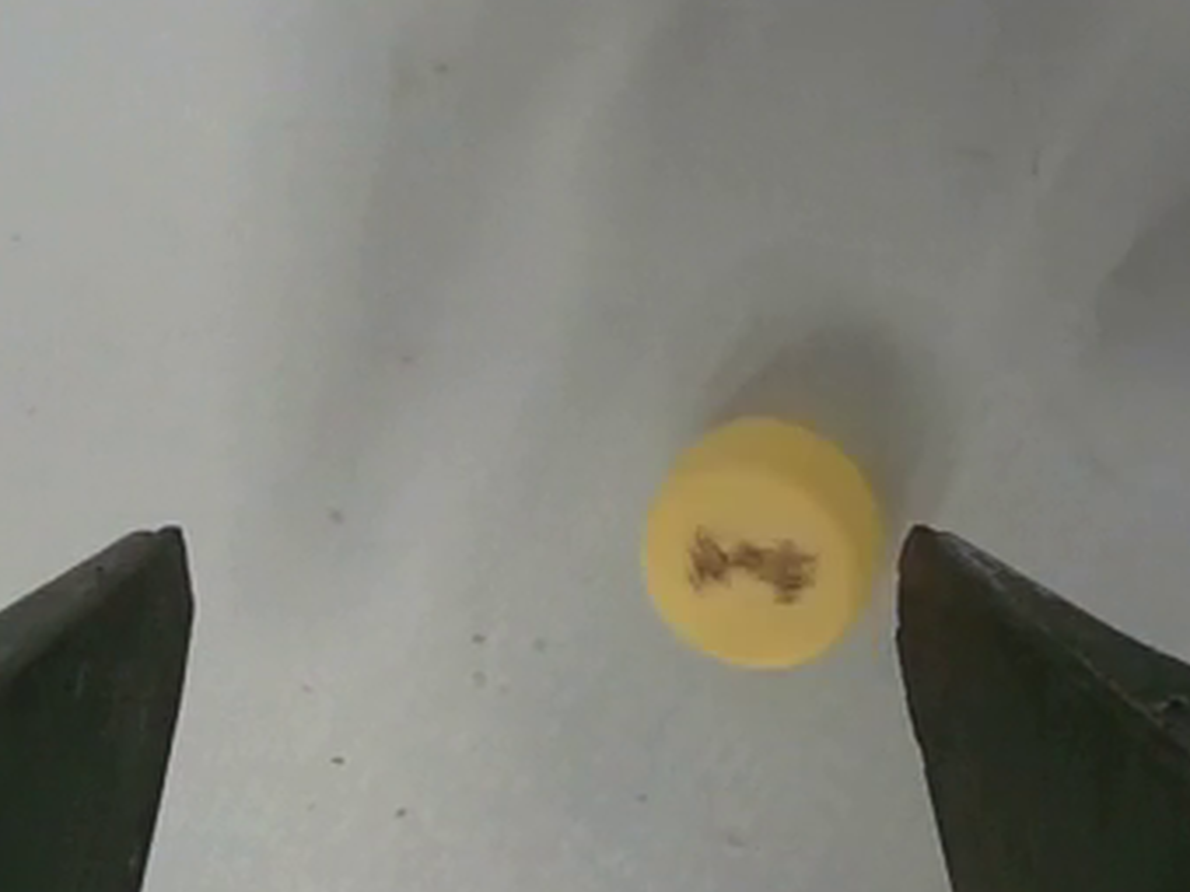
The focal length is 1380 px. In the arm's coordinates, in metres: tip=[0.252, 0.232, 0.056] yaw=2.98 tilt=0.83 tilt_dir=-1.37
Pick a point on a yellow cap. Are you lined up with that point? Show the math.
Yellow cap: pixel (764, 529)
Going straight down, the gripper lands at: (653, 493)
Gap right in the picture: about 0.018 m
Gap up in the picture: about -0.002 m
Picture right, in the arm's axes = (cos(yaw), sin(yaw)) = (cos(2.98), sin(2.98)) = (-0.987, 0.161)
Picture up, in the arm's axes = (-sin(yaw), cos(yaw)) = (-0.161, -0.987)
Move = gap right * picture right + gap up * picture up = 0.018 * (-0.987, 0.161) + (-0.002) * (-0.161, -0.987) = (-0.017, 0.005) m
Target = tip + move = (0.252, 0.232) + (-0.017, 0.005) = (0.235, 0.237) m
Length of the move = sqrt((-0.017)^2 + 0.005^2) = 0.018 m
Lined up (within 0.02 m)? 0.018 < 0.02, so yes
